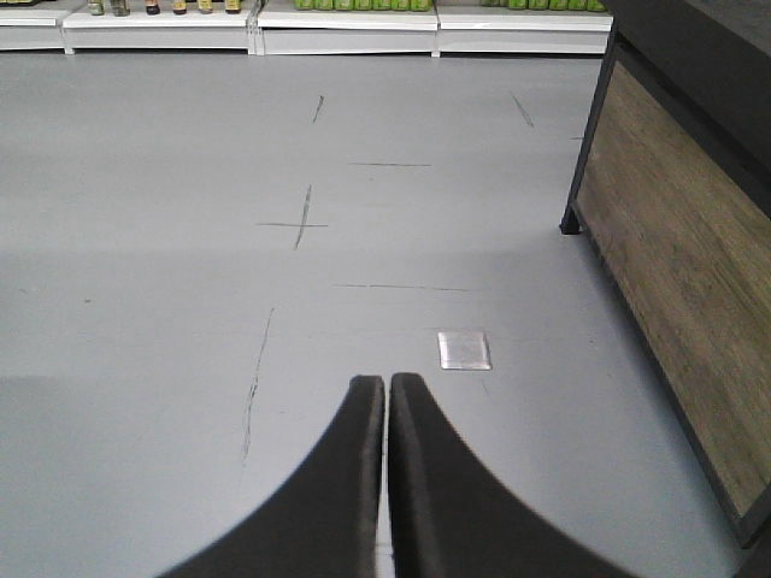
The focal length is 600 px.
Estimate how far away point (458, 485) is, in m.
0.078
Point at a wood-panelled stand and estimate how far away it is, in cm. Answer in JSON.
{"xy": [676, 254], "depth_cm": 116.4}
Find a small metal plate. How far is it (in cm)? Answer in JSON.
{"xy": [464, 351], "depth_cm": 141.3}
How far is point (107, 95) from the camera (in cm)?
265.1
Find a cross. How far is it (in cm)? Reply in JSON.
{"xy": [301, 224], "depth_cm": 183.7}
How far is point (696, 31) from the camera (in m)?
0.971
